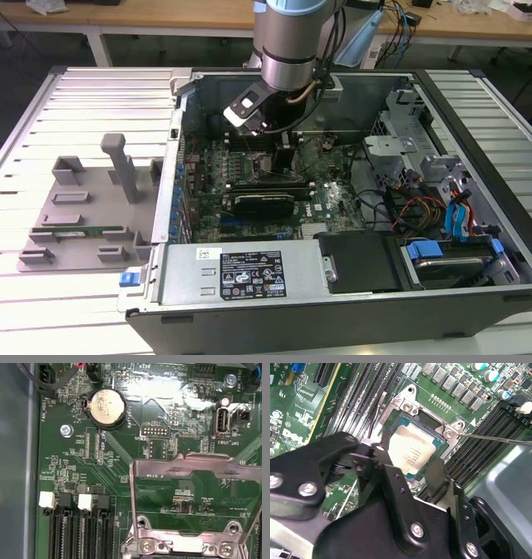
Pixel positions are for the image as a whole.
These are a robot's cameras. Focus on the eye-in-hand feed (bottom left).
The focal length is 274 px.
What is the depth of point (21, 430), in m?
0.15
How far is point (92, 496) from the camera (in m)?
0.15
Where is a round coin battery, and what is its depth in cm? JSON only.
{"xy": [107, 406], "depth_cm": 15.5}
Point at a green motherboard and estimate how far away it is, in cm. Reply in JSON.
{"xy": [172, 401], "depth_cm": 16.2}
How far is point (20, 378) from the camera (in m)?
0.14
